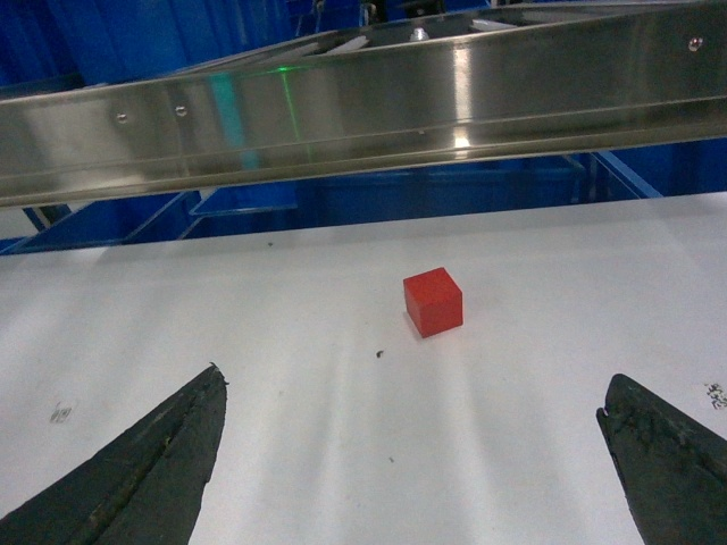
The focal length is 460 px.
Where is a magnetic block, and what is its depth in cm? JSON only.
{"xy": [433, 295], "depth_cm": 34.0}
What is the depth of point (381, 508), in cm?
25.9
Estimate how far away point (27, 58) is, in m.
0.850
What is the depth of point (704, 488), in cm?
7.2
